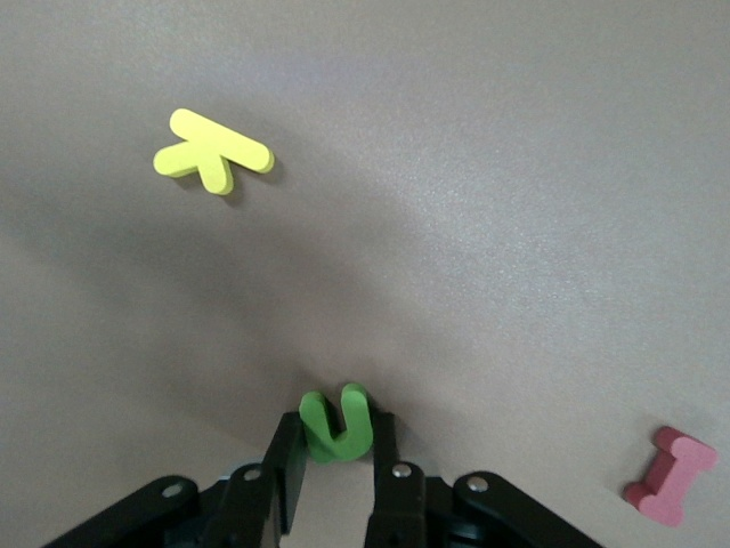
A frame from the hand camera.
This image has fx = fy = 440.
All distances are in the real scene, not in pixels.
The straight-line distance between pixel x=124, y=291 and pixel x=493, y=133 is 5in.
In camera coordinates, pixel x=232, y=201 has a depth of 6in.
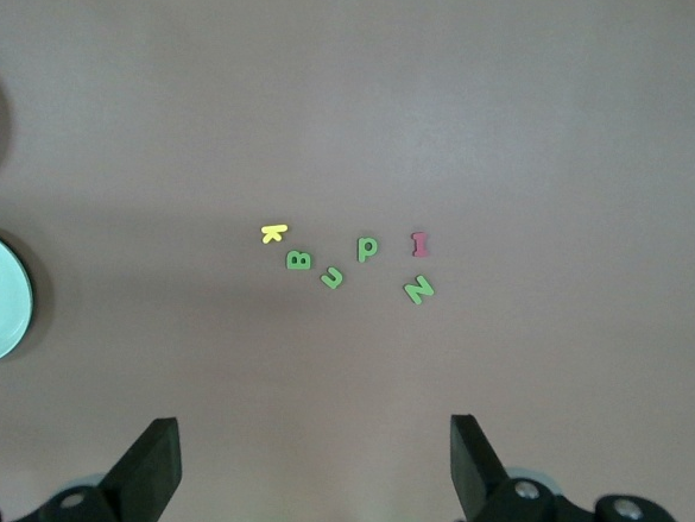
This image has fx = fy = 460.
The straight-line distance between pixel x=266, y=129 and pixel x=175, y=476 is 20in.
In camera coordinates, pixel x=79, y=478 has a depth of 27in.
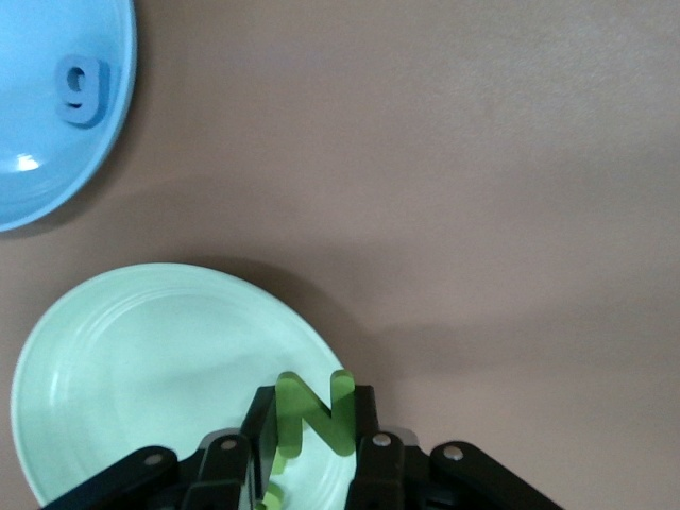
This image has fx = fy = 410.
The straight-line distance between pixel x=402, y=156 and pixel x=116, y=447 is 9in.
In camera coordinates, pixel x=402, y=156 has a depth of 8in.
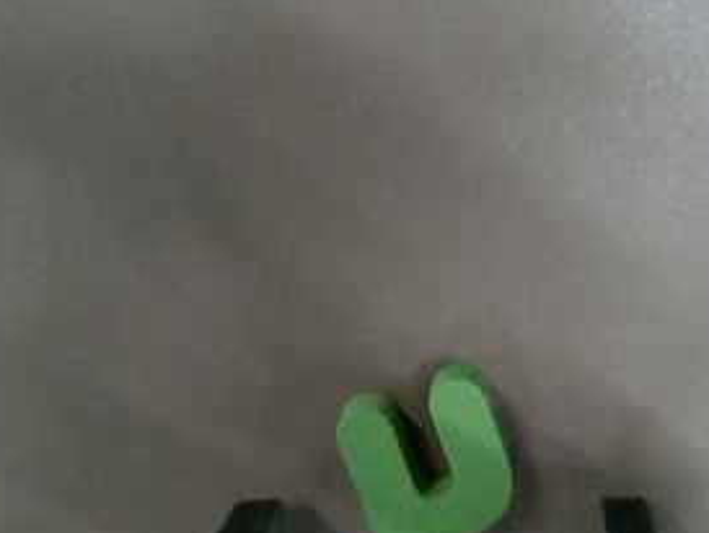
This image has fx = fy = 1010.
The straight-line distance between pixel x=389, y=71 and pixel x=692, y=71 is 2in.
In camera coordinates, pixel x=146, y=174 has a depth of 6in.
